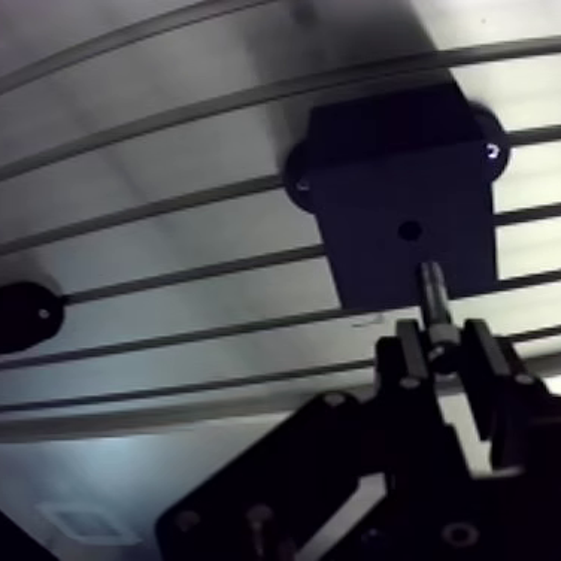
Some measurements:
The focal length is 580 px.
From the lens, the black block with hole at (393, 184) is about 8.9 inches away.
